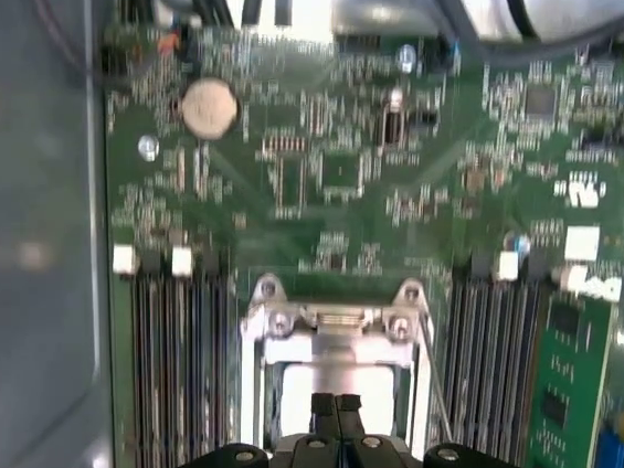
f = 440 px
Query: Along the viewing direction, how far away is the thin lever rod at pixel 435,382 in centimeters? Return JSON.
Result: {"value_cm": 17.5}
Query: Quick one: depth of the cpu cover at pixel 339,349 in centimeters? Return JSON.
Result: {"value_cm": 16.7}
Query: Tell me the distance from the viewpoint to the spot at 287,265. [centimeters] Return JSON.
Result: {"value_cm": 17.0}
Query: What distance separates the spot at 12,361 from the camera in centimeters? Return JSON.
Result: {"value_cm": 11.8}
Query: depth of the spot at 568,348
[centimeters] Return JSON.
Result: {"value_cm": 15.4}
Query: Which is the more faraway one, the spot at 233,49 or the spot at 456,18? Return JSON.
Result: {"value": "spot at 233,49"}
